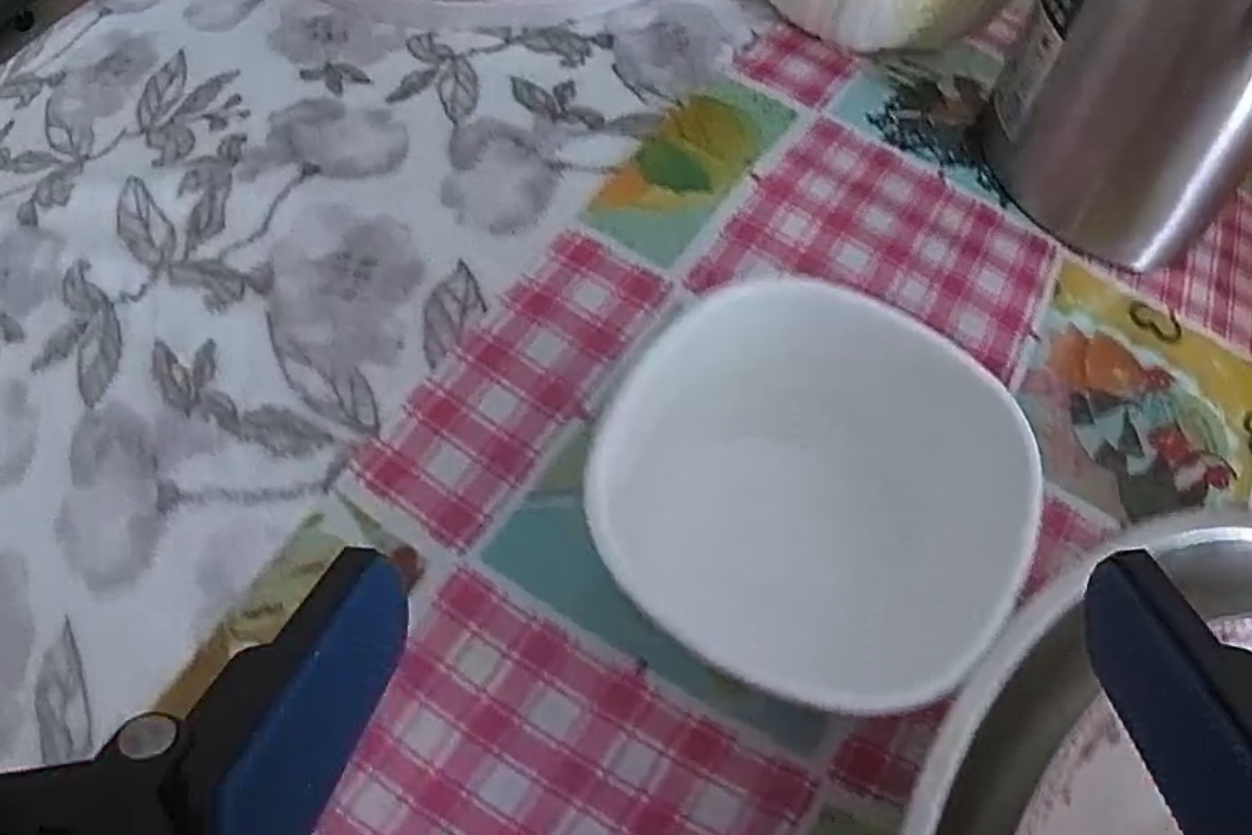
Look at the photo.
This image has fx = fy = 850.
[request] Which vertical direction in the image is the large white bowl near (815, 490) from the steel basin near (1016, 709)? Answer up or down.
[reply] up
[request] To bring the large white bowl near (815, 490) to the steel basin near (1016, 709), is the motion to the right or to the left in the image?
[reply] right
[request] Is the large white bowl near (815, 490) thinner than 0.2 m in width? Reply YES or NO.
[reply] YES
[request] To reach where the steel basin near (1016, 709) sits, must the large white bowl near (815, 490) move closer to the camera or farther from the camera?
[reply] closer
